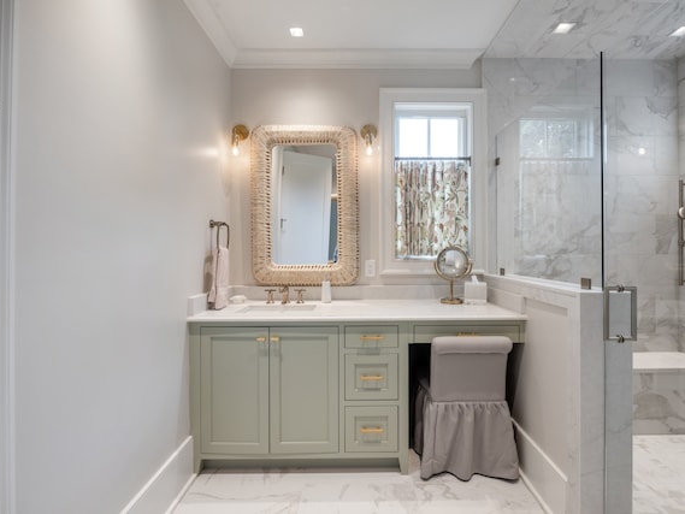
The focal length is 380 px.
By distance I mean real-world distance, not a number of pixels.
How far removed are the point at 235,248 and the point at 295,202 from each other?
1.71 ft

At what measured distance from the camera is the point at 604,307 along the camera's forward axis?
4.68 ft

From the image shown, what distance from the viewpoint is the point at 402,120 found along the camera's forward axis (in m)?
2.68

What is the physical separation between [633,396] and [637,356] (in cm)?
16

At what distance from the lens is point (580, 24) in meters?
1.84

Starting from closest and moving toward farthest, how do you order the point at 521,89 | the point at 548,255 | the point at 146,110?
the point at 146,110, the point at 548,255, the point at 521,89

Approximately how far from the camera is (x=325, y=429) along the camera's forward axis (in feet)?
6.56

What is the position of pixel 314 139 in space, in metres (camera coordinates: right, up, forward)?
(-0.19, 0.81, 2.60)

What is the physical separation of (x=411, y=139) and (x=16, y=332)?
237 cm

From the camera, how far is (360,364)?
1996 mm

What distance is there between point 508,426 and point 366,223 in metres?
1.49

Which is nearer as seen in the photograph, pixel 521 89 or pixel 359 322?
pixel 359 322

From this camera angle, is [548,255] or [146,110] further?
[548,255]

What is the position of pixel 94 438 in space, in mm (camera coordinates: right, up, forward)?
(-815, -600, 1284)

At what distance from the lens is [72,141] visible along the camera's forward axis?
119 cm

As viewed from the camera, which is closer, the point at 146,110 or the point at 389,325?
the point at 146,110

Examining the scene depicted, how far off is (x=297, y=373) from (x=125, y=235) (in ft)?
3.48

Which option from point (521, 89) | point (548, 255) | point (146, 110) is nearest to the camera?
point (146, 110)

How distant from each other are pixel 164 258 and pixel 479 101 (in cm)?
224

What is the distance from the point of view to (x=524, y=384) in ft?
6.54

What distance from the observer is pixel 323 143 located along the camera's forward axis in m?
2.62

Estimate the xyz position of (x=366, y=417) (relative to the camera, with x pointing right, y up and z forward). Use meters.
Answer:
(0.13, -0.85, 2.00)

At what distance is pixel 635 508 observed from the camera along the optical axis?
1439 mm
